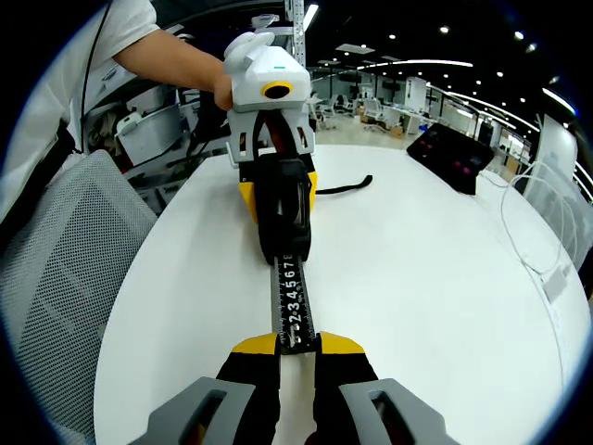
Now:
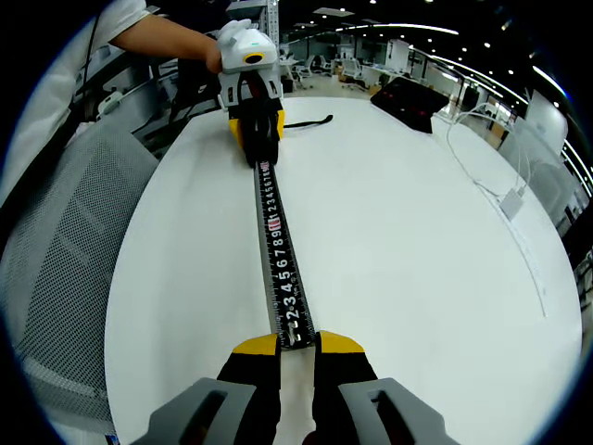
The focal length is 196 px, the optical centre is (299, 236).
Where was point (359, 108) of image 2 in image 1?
[396, 163]
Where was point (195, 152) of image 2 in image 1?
[199, 212]
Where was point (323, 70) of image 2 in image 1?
[346, 110]
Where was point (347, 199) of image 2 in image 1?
[399, 330]
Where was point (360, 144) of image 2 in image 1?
[409, 223]
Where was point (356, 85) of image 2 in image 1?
[377, 126]
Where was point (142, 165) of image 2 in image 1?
[136, 219]
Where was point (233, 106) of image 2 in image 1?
[246, 162]
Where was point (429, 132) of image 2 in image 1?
[472, 193]
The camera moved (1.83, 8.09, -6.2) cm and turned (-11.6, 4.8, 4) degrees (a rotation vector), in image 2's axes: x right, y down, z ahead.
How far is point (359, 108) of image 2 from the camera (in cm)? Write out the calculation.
Same point in image 1: (396, 163)
Lens distortion: too large to triangulate
Estimated depth ≈ 42.4 cm
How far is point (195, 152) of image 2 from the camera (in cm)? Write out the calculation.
Same point in image 1: (199, 212)
Lens distortion: too large to triangulate
Estimated depth ≈ 28.7 cm
